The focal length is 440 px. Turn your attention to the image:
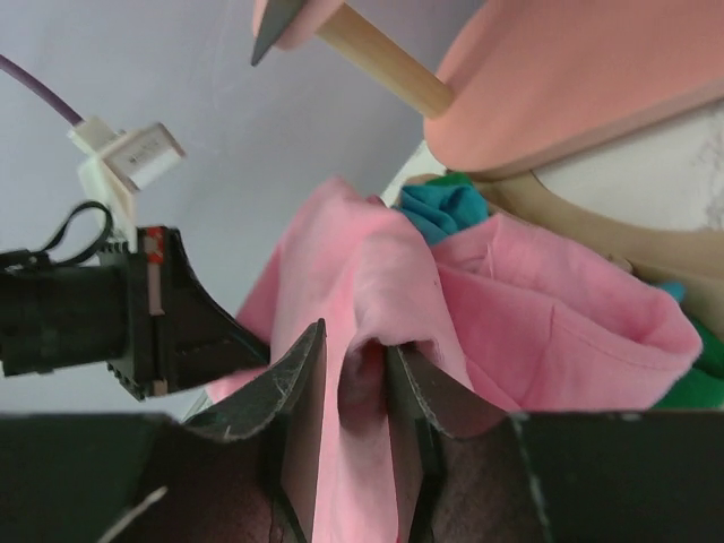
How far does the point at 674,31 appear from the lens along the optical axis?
0.23 meters

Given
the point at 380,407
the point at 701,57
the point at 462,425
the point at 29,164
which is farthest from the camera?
the point at 29,164

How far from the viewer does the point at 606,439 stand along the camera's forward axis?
3.3 cm

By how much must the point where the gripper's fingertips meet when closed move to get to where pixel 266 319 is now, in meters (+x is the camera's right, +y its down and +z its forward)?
(-0.063, 0.012, 0.160)

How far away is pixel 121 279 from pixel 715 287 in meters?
0.29

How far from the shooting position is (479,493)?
4.6 cm

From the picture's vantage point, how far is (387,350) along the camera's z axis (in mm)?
129

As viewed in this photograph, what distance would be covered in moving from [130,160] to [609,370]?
24.5 centimetres

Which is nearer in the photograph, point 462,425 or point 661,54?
point 462,425

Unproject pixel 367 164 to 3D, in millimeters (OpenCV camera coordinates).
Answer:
(8, -121, 498)

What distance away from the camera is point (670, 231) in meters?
0.23

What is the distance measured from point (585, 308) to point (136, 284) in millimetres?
218

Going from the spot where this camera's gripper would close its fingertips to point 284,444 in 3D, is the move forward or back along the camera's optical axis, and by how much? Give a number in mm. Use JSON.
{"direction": "back", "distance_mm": 80}

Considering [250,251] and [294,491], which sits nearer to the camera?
[294,491]

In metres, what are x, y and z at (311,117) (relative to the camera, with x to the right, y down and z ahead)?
(-0.049, -0.157, 0.447)

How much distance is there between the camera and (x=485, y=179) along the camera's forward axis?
0.32 m

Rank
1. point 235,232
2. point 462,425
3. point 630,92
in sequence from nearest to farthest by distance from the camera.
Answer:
point 462,425 → point 630,92 → point 235,232

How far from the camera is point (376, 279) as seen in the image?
145 mm

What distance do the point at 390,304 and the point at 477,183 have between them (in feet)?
0.76

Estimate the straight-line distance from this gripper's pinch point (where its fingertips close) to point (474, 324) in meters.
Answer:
0.07

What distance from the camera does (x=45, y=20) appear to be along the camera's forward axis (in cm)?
33.8

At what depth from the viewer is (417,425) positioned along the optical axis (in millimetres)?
70

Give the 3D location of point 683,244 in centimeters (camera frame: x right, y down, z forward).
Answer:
(16.4, -1.4, 22.2)

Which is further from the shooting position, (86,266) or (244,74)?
(244,74)

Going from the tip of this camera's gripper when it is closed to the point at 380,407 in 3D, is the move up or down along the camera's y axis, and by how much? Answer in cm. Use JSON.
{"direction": "down", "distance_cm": 1.9}
